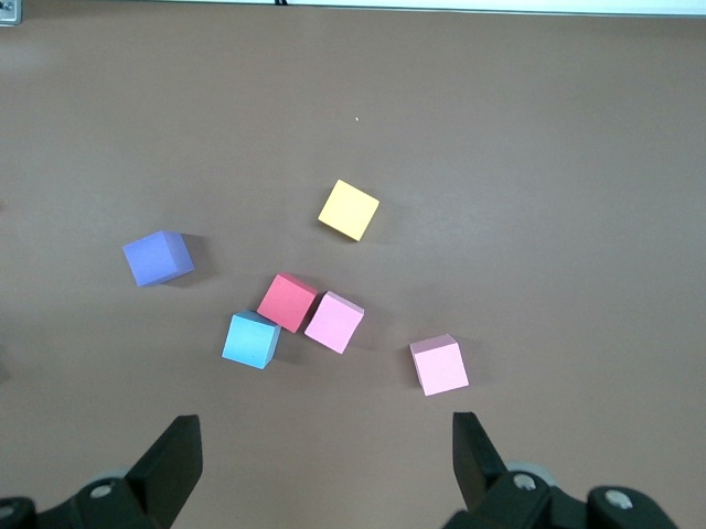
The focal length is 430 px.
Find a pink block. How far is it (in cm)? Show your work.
Location: (437, 355)
Edges: (432, 339), (446, 390)
Apparent span = √((446 - 432)² + (390 - 339)²) = 53 px
Real span ≈ 7.1 cm
Depth = focal length · real span / apparent span = 430 · 7.1 / 53 = 57.6 cm
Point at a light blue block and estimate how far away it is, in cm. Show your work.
Location: (254, 335)
Edges: (244, 363), (259, 315)
Apparent span = √((259 - 244)² + (363 - 315)²) = 50 px
Real span ≈ 6.7 cm
Depth = focal length · real span / apparent span = 430 · 6.7 / 50 = 57.6 cm
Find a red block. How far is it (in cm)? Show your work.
Location: (288, 300)
Edges: (276, 322), (299, 280)
Apparent span = √((299 - 276)² + (322 - 280)²) = 48 px
Real span ≈ 6.4 cm
Depth = focal length · real span / apparent span = 430 · 6.4 / 48 = 57.3 cm
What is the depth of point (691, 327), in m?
0.621
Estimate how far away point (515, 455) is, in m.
0.635
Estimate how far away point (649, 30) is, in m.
0.610
